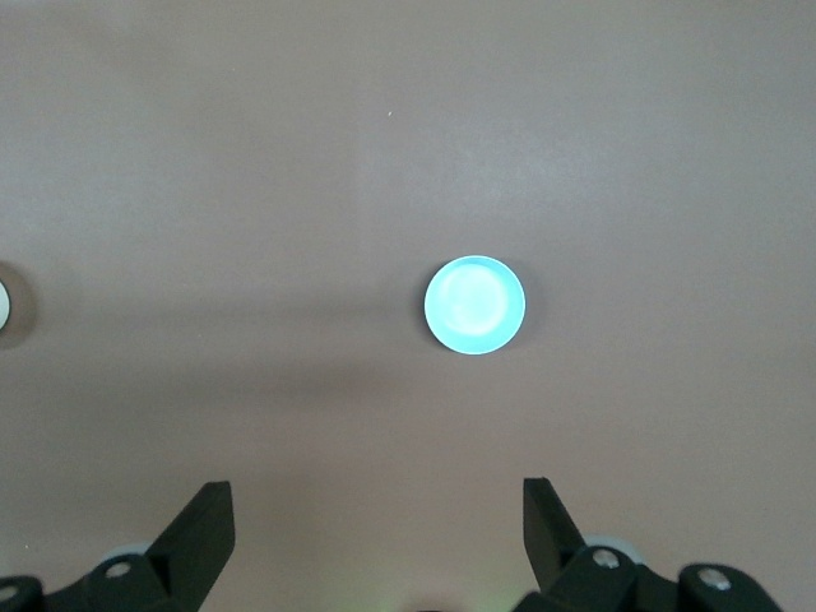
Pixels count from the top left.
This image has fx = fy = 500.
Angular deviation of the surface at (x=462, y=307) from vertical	90°
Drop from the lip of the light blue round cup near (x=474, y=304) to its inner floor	21 mm
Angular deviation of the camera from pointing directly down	9°
